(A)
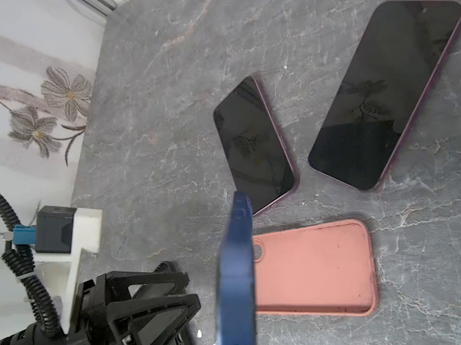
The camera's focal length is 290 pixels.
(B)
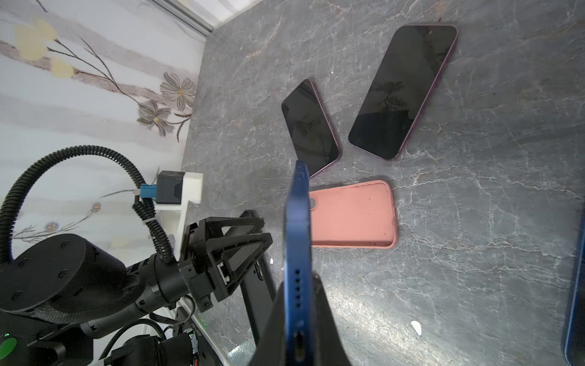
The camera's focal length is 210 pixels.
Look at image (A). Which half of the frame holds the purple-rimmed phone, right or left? right
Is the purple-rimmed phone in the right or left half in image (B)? right
